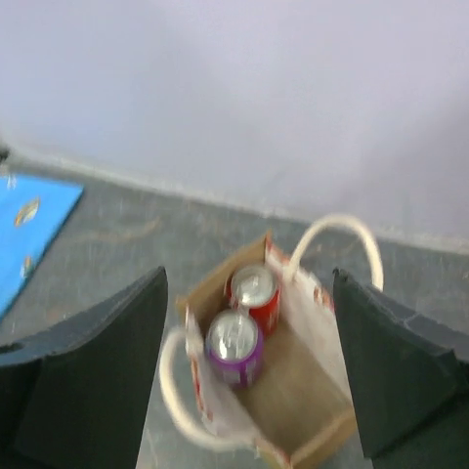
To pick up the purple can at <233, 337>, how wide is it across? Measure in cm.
6.1 cm
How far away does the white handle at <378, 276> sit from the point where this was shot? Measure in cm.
33.4 cm
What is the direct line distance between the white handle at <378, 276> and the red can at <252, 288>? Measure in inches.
6.4 in
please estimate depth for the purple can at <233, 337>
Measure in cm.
41.5 cm
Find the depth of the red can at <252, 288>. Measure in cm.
44.9 cm
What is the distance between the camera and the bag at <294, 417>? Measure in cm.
47.2 cm
